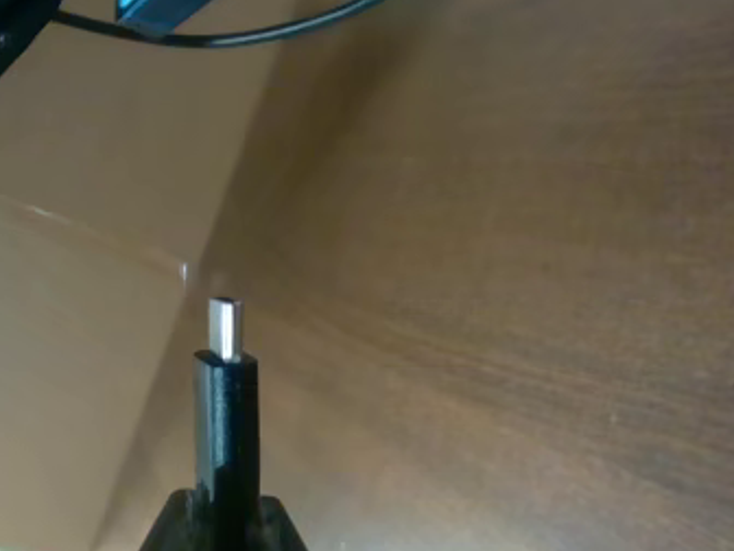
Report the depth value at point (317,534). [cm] 49.9 centimeters
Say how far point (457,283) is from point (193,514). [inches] 15.8 inches
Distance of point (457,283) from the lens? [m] 0.475 meters
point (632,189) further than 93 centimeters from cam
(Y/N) N
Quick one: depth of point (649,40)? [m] 0.417 meters
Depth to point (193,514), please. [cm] 8.1 centimeters
